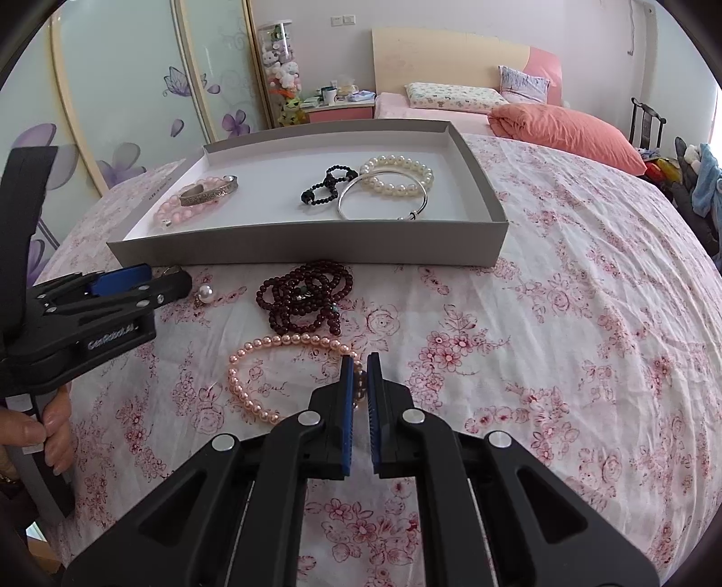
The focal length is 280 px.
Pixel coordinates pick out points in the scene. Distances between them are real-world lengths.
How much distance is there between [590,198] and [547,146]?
84.2 cm

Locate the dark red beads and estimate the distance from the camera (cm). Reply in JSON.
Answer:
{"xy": [307, 294], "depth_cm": 15.4}

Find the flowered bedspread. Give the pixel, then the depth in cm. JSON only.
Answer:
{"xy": [563, 339], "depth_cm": 12.5}

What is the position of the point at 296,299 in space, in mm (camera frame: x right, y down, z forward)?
(-35, 3, 152)

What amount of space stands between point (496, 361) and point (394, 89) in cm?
212.7

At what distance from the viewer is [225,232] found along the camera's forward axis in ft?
0.513

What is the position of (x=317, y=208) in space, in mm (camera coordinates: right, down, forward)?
(-34, -68, 215)

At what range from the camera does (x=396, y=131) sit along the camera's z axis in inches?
11.01

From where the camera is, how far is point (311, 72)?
1.597 m

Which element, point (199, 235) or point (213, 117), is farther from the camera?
point (213, 117)

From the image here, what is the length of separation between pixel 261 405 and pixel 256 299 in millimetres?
67

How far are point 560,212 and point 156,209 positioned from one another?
41.3 cm

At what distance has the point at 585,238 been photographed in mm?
176

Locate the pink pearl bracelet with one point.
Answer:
(253, 398)

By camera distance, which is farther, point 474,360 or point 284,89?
point 284,89

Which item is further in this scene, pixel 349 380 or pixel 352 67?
pixel 352 67

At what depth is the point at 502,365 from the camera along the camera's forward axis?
0.121 metres

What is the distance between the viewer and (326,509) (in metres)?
0.088

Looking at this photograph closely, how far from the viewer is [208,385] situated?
12.6 cm

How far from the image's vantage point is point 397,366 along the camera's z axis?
128 millimetres
